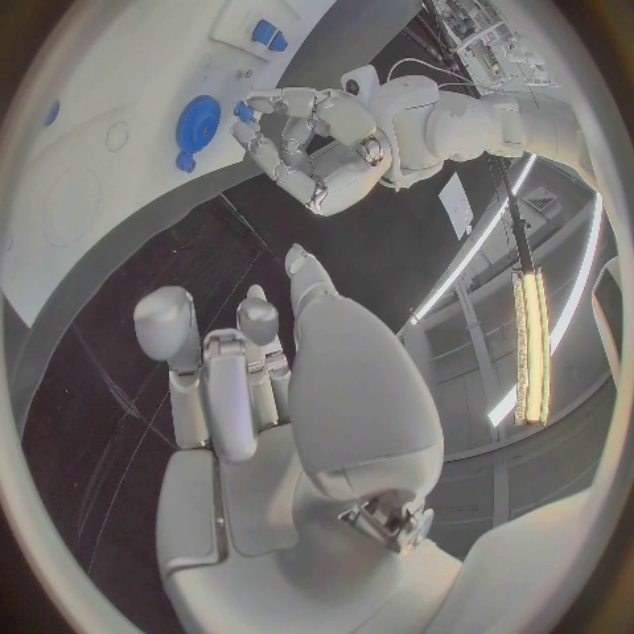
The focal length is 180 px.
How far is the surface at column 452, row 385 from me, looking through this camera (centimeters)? That's 221.5 centimeters.
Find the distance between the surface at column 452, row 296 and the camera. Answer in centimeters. The depth is 230.8 centimeters.
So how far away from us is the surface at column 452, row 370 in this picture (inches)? 89.3 inches from the camera.
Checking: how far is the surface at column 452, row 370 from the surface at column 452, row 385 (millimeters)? approx 188 millimeters
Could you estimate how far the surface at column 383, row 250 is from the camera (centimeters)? It's about 89.4 centimeters away.
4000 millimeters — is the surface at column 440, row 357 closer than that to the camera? yes
